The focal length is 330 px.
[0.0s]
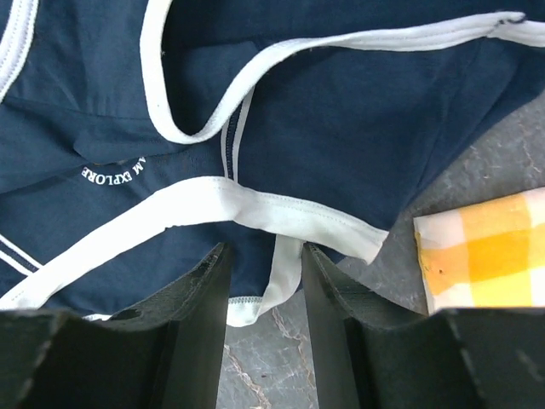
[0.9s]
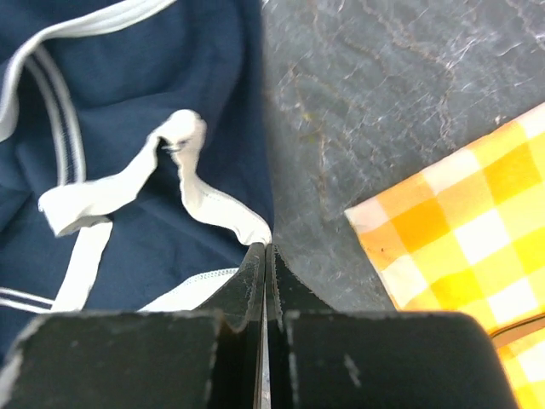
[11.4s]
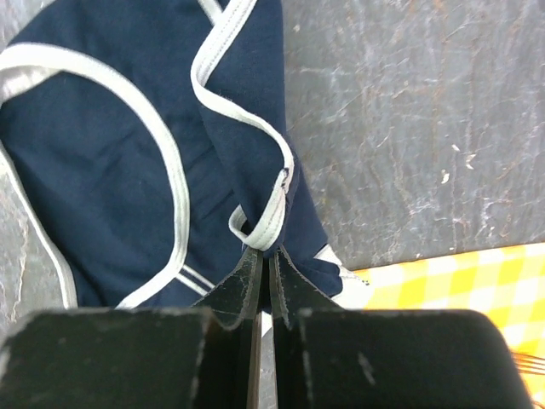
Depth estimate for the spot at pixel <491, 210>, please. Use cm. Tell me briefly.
Roughly 27.4 centimetres.
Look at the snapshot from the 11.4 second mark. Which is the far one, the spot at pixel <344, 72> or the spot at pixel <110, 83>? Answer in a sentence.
The spot at pixel <344, 72>, it's more distant.
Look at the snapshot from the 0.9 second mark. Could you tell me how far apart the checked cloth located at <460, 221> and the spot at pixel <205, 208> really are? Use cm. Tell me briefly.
13.8 centimetres or so.
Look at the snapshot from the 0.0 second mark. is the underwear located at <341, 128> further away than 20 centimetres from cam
No.
